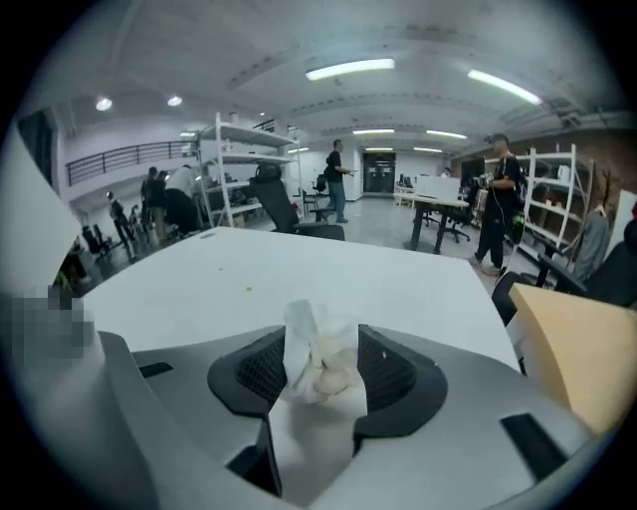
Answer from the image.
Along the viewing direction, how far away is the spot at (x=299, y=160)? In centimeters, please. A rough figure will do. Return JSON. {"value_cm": 310}
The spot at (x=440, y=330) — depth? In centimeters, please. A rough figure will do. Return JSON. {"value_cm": 11}
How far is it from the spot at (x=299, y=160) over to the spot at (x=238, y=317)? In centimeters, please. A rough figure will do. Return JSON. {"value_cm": 372}
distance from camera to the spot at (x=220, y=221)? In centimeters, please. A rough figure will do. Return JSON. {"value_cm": 198}
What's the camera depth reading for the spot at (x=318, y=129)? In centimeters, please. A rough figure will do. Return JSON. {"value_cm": 442}
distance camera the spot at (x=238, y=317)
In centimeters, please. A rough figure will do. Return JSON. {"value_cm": 14}
